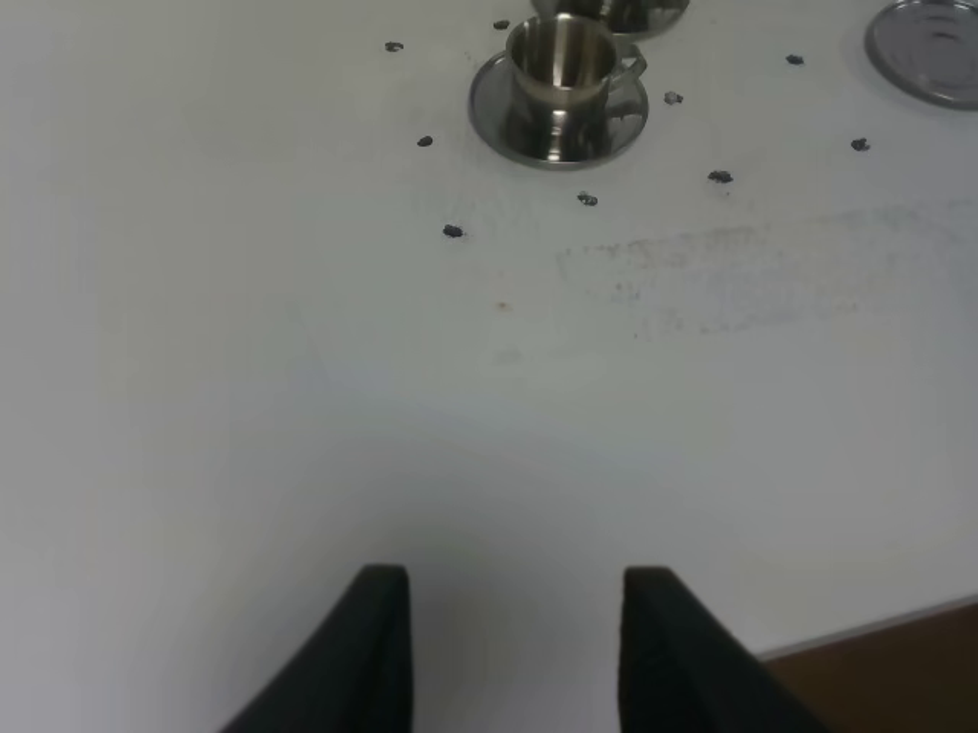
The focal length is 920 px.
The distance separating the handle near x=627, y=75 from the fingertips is 0.406 metres.
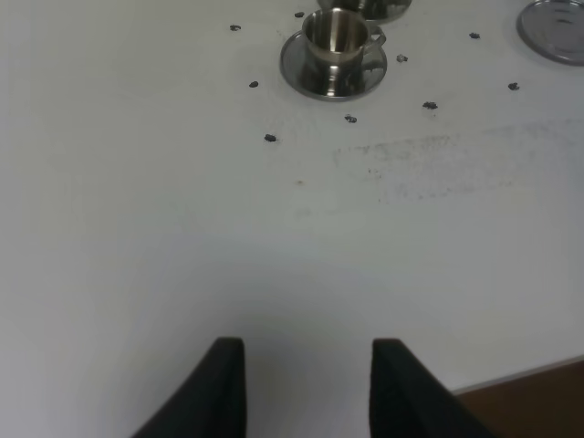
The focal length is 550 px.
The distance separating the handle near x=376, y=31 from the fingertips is 0.418 metres.
